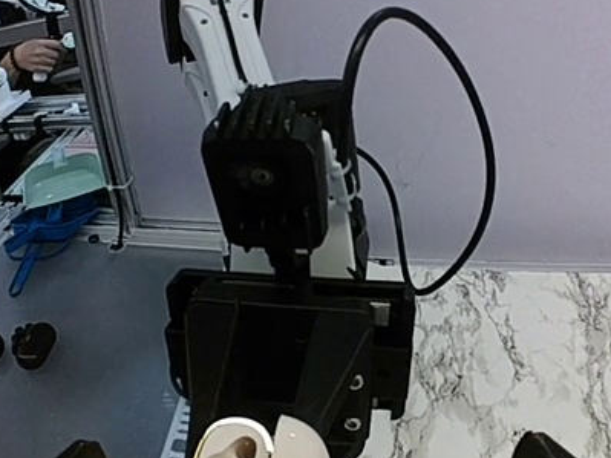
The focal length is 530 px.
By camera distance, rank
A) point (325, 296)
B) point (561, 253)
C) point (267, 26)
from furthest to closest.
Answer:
1. point (561, 253)
2. point (267, 26)
3. point (325, 296)

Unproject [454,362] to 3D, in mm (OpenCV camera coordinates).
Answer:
(162, 147, 553)

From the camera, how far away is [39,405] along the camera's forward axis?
510mm

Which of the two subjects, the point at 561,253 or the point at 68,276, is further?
the point at 561,253

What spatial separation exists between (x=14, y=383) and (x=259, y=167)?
531mm

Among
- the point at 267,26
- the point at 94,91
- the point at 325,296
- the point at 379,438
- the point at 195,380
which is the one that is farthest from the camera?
the point at 94,91

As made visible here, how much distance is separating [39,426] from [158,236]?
336 mm

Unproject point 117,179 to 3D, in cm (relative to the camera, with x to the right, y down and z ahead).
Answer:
(-26.7, -6.8, 71.6)

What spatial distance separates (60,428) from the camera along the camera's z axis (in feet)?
1.601

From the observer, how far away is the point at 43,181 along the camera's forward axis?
0.813m

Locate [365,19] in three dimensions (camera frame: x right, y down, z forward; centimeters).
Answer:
(6.8, -23.6, 56.2)

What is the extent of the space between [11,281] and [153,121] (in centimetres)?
30.5

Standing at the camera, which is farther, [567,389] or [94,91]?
[94,91]

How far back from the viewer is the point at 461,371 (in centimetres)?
54.4

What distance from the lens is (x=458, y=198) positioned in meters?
0.687

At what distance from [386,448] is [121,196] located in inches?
19.66

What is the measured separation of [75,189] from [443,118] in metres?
0.561

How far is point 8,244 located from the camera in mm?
653

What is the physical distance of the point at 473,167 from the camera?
65.8 cm

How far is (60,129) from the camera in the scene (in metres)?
1.073

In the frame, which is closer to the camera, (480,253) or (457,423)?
(457,423)

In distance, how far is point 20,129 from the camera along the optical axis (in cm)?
108.8

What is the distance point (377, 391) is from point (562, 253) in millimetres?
622
